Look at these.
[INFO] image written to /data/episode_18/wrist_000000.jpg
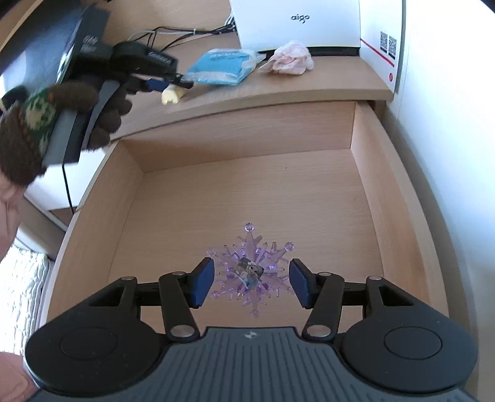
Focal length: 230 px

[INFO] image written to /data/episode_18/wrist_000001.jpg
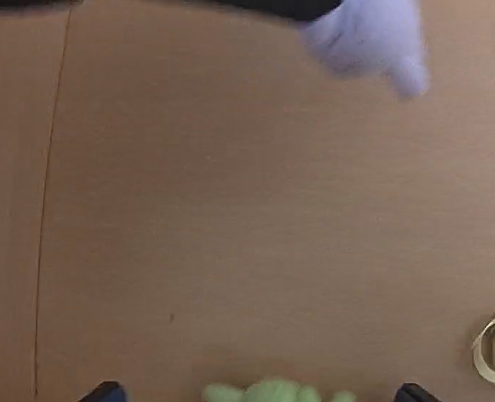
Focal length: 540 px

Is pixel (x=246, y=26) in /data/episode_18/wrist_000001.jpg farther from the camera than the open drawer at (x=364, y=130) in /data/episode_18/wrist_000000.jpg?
no
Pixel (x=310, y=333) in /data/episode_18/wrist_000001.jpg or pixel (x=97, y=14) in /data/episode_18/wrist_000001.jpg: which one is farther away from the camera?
pixel (x=97, y=14) in /data/episode_18/wrist_000001.jpg
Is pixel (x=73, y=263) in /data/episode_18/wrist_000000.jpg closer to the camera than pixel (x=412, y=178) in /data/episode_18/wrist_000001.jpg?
no
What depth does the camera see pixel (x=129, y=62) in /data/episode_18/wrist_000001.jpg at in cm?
around 19.5 centimeters
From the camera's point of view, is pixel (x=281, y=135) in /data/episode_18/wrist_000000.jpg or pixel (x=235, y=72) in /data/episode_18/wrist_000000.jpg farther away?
pixel (x=281, y=135) in /data/episode_18/wrist_000000.jpg
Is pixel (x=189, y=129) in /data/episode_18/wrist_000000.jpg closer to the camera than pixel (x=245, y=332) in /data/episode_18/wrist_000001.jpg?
no
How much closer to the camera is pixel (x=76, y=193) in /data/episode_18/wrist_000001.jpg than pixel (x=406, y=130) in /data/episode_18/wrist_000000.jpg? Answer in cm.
3.7 centimeters
